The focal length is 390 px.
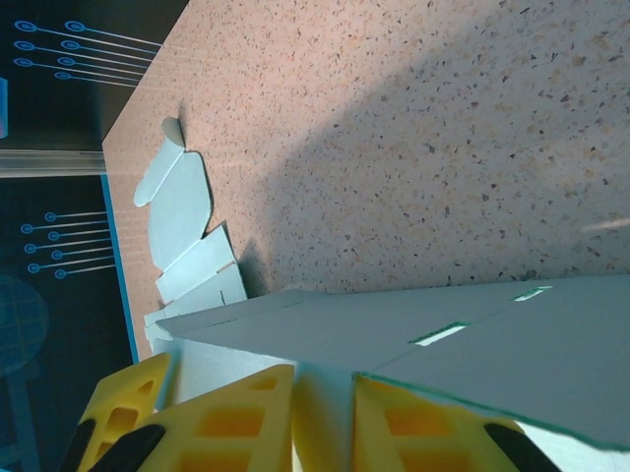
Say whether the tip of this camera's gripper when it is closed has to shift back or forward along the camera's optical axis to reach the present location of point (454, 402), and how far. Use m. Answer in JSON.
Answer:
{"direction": "back", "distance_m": 0.024}

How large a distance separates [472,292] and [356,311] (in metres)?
0.05

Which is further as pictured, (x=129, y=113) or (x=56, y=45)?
(x=129, y=113)

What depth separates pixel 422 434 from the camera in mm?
70

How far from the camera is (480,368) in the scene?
78mm

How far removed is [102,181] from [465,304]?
82.6cm

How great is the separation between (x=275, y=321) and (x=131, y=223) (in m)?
0.55

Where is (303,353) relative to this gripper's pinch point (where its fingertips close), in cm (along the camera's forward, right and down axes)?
(0.4, -0.5, -0.6)

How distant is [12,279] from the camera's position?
2.227 feet

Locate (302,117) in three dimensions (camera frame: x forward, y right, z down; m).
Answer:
(0.264, -0.009, -0.084)

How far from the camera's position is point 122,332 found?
30.61 inches

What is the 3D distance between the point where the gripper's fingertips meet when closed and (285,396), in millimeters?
22

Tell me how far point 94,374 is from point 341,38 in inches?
30.56

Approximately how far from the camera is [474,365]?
80 millimetres

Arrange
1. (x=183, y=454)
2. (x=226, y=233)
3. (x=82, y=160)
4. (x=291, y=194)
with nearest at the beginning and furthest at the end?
(x=183, y=454), (x=291, y=194), (x=226, y=233), (x=82, y=160)

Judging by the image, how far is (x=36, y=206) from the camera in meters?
0.71

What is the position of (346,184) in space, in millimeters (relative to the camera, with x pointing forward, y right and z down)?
(240, 18, -35)

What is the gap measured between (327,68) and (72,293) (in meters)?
0.72

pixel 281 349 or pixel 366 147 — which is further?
pixel 366 147

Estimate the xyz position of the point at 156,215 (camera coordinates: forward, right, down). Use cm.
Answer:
(51.8, -21.6, -3.3)

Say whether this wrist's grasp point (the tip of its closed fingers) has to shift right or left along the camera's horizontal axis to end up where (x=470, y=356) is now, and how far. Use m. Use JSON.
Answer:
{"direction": "right", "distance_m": 0.033}

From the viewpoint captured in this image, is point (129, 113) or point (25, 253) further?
point (25, 253)

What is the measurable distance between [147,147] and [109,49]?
0.13 meters

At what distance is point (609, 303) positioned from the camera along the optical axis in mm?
107

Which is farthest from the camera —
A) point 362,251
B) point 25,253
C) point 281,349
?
point 25,253

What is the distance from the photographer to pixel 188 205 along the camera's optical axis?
42.5 cm

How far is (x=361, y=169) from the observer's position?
0.750ft
